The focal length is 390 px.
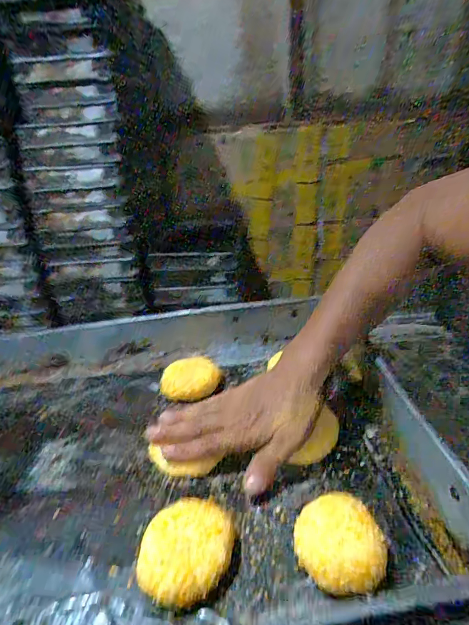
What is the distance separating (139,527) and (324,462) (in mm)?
169

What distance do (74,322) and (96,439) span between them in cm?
19.1

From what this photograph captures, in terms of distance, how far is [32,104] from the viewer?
134.3 cm

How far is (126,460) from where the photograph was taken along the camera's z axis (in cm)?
38.0

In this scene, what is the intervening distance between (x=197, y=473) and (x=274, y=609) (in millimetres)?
124

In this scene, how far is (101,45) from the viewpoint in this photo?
1.23 m

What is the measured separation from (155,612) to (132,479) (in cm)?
12.0

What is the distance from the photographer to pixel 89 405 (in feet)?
1.49

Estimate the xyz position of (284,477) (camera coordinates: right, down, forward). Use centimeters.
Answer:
(4.5, 14.7, 34.8)

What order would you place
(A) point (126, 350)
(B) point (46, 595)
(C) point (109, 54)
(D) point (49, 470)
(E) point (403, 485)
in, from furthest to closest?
(C) point (109, 54)
(A) point (126, 350)
(D) point (49, 470)
(E) point (403, 485)
(B) point (46, 595)

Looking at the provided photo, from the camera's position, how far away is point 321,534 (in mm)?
272

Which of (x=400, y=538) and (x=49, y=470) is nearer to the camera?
(x=400, y=538)

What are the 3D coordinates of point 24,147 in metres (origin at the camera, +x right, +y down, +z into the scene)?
(-0.764, -0.597, 1.418)

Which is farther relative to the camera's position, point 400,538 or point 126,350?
point 126,350

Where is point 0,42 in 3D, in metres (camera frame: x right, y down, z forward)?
(-0.733, -0.848, 1.226)

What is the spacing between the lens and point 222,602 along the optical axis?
0.27 metres

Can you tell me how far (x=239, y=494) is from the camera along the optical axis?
1.136 ft

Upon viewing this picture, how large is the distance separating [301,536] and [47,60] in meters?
1.62

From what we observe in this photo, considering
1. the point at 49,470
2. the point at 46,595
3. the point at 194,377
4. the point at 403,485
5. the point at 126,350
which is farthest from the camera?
the point at 126,350

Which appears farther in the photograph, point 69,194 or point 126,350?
point 69,194

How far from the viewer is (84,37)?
124.6 cm

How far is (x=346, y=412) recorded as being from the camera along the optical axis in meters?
0.37

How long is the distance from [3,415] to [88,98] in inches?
49.74
